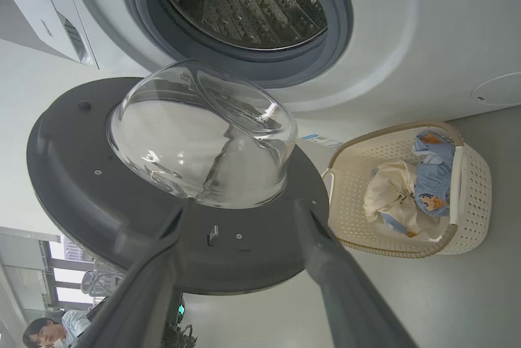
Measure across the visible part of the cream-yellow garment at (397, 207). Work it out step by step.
Real span ≈ 13.8 cm
Edge pixels: (379, 166), (411, 237)
Apparent span = √((411 - 379)² + (237 - 166)²) = 78 px
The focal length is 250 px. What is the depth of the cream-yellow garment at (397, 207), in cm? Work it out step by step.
Depth = focal length × real span / apparent span = 250 × 13.8 / 78 = 44.2 cm
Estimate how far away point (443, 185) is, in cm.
35.4
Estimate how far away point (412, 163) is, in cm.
43.1
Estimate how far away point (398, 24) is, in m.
0.265
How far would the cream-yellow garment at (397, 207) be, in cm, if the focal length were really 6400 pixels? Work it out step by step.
Depth = focal length × real span / apparent span = 6400 × 13.8 / 78 = 1132.3 cm
